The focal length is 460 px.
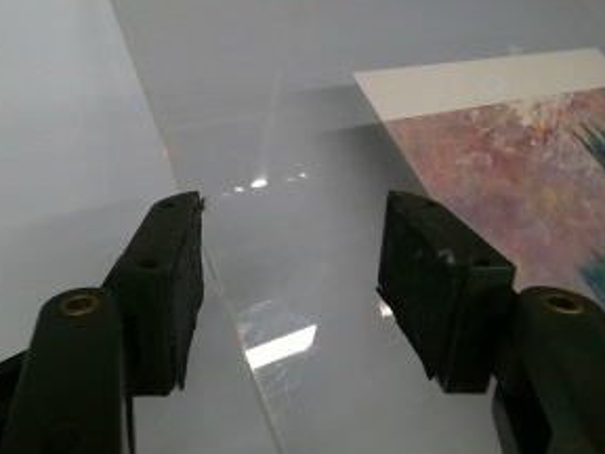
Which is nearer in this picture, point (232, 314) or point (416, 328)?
point (416, 328)

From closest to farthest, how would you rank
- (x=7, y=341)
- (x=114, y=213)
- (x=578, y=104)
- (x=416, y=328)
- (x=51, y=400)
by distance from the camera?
(x=51, y=400)
(x=416, y=328)
(x=7, y=341)
(x=114, y=213)
(x=578, y=104)

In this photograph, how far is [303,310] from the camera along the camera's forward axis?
0.144 metres

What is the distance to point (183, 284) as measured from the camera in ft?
0.273

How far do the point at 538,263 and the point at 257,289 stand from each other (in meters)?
0.080

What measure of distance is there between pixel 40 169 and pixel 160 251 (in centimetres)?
7.7

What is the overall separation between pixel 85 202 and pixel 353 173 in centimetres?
9.4

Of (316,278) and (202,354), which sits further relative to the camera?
(316,278)

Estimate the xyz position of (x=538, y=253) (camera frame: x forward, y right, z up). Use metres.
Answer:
(0.134, 0.066, -0.007)

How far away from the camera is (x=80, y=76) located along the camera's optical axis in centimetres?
14.5

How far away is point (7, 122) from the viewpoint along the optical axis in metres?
0.130

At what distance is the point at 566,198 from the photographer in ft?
0.495

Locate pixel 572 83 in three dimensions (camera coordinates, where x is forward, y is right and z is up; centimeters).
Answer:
(19.2, 10.7, 5.8)

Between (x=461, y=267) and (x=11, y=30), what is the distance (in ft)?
0.509

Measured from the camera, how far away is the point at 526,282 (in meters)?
0.125

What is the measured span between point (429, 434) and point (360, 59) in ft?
0.473

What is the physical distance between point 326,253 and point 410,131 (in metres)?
0.047

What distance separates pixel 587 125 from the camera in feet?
0.581

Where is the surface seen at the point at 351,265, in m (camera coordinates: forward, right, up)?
(0.157, 0.016, -0.013)

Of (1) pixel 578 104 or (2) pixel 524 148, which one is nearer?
(2) pixel 524 148

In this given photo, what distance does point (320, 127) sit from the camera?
174 mm

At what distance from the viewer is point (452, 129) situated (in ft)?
0.502

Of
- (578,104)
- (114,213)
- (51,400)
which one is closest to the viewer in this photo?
(51,400)
